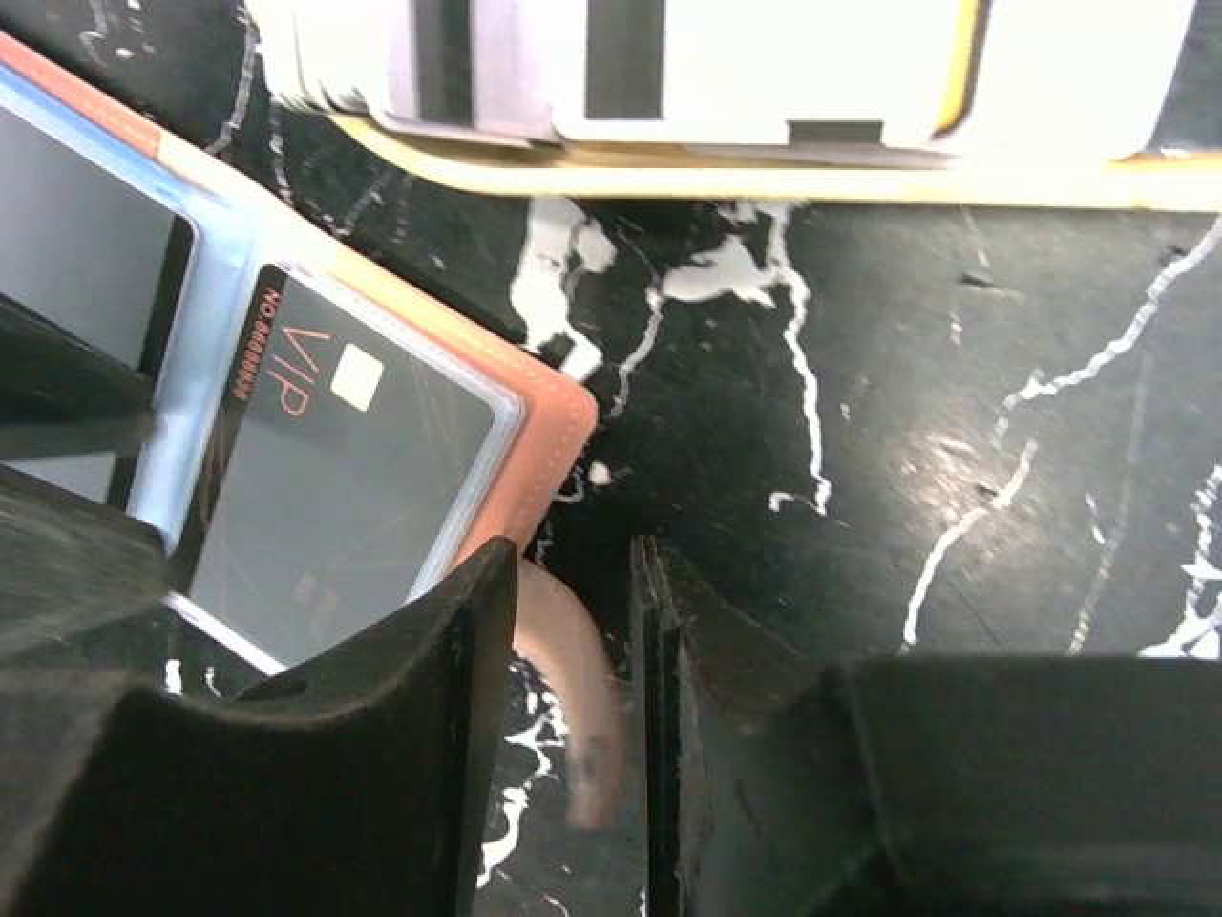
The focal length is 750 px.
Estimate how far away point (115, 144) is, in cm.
14.2
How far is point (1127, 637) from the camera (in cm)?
13.5
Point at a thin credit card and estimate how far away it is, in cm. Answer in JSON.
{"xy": [358, 447], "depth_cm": 14.7}
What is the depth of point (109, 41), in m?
0.14
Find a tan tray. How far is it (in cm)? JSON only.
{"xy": [1148, 182], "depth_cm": 9.4}
